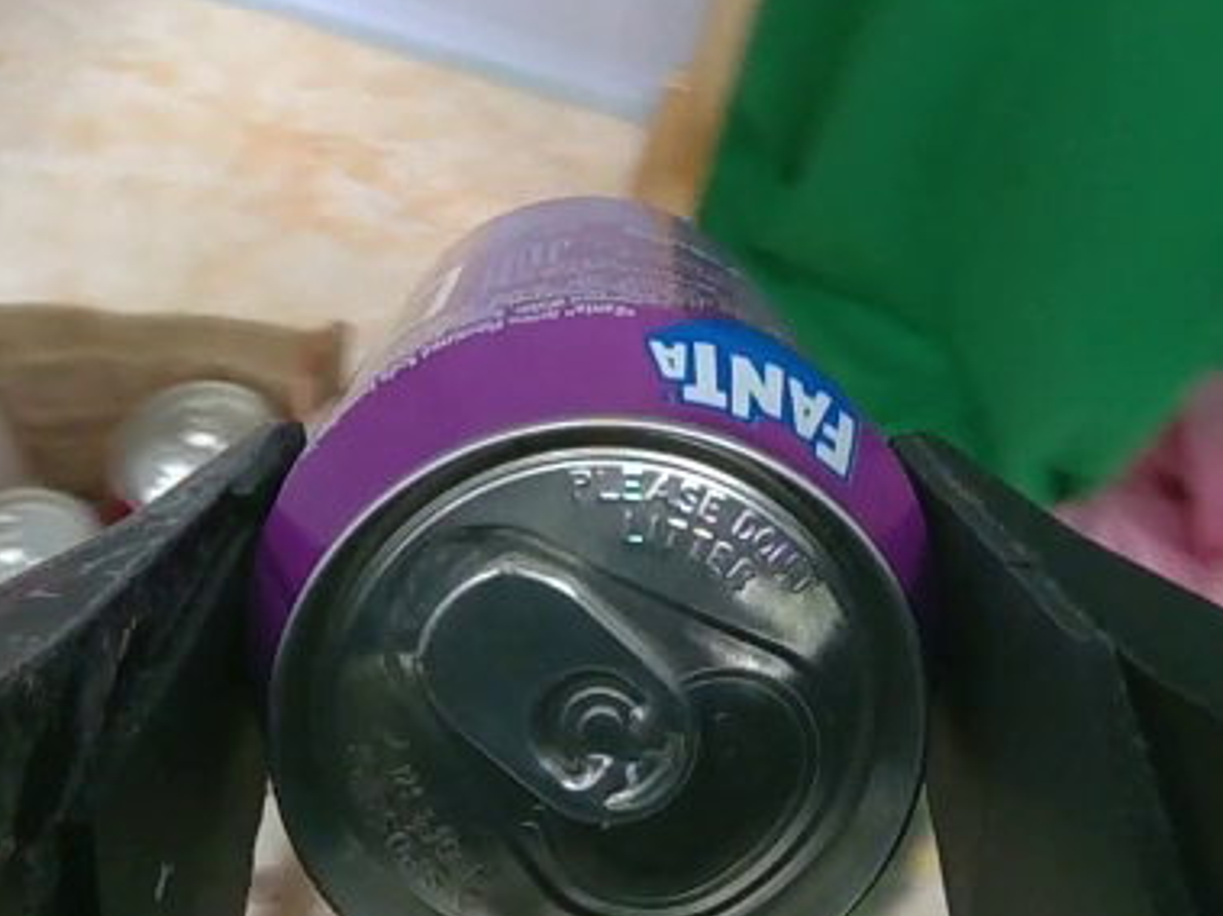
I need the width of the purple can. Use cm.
about 6.2 cm
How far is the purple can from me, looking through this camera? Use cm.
about 10.1 cm
